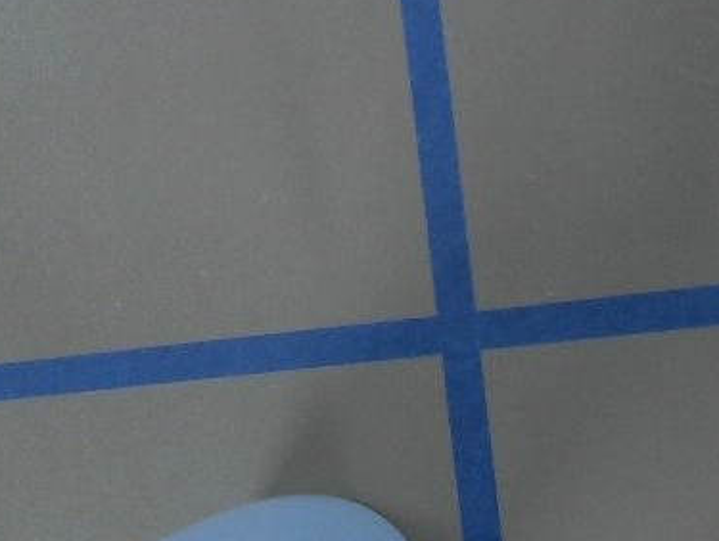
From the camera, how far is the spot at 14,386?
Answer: About 9.6 inches.
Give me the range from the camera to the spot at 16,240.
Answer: About 9.6 inches.
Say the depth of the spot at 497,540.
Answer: About 8.7 inches.
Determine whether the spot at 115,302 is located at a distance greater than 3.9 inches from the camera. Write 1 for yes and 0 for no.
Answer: 1
